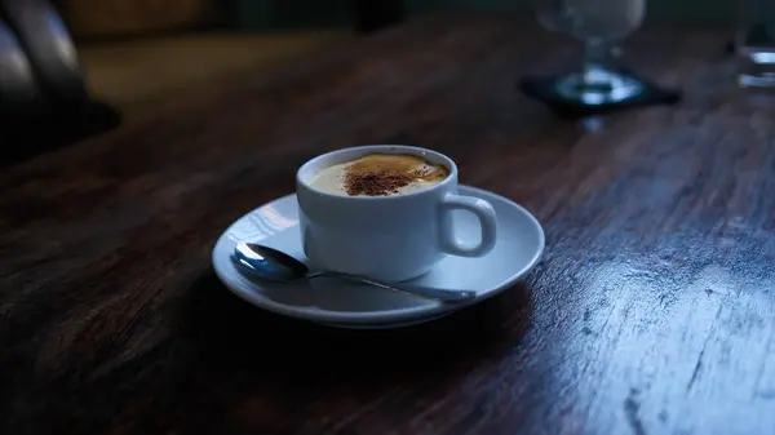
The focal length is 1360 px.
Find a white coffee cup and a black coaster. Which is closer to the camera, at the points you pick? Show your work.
White coffee cup: pixel (386, 222), depth ≈ 62.7 cm
Black coaster: pixel (587, 110), depth ≈ 95.3 cm
Depths: 62.7 < 95.3
Closer to the camera: white coffee cup
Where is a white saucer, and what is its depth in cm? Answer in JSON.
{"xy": [376, 300], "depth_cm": 62.7}
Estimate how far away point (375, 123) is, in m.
0.938
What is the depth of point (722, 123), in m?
0.913
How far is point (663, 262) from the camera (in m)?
0.678
